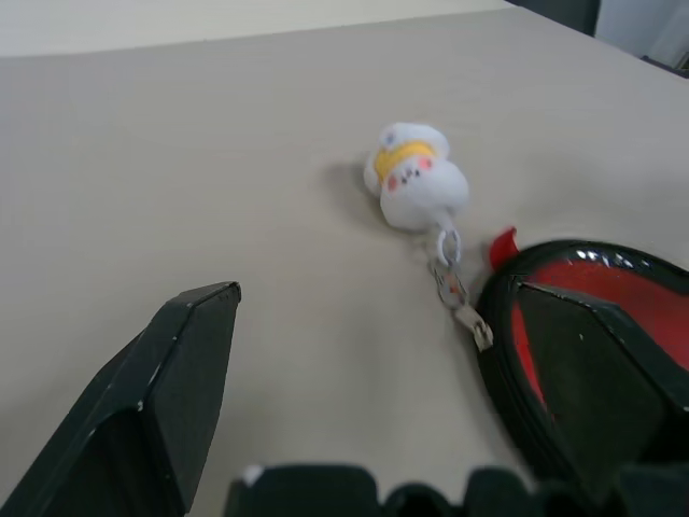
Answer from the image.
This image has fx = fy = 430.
Judging from the image, how far is the surface at (417, 270) from the surface at (149, 459)? No need to be exact.
~0.17 meters
How much more distant than the surface at (531, 475) is the surface at (494, 263)? No need to be exact.
~0.07 meters
Give the depth of the surface at (417, 270) relative to the camera. No need to be exact.
~0.22 meters
Identify whichever of the surface at (468, 320) and the surface at (149, 459) lies farther from the camera.
the surface at (468, 320)
Where along the depth axis is the surface at (393, 341), counting from the camera? No need to be exact.
~0.19 meters
